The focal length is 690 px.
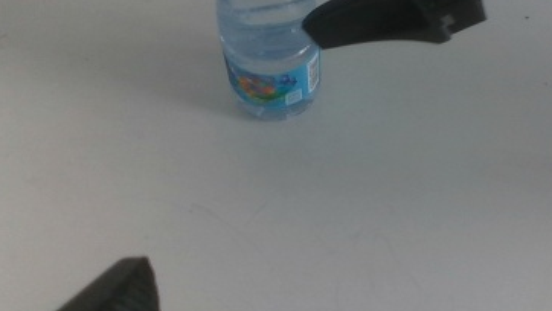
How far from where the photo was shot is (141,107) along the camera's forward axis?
49.8 cm

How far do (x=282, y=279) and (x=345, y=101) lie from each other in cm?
14.2

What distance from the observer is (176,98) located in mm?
500

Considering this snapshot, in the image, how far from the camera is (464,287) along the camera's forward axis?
15.28 inches

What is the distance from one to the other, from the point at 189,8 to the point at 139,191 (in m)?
0.177

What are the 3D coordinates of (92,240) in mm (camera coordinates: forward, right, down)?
(434, -109, 50)

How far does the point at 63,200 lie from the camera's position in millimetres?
456

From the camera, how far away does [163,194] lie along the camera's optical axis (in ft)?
1.473

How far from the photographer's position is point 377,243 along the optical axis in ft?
1.346

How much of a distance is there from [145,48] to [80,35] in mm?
55

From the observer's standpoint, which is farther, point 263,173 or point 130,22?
point 130,22

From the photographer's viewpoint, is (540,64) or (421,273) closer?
(421,273)

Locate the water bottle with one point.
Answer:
[269,11]

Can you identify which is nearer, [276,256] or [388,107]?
[276,256]

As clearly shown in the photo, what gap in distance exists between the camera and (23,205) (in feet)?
1.499

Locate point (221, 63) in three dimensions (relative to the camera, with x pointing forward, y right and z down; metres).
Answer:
(0.518, -0.040, -0.069)

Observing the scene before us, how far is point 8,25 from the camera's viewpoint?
0.567m

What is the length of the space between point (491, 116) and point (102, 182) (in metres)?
0.260
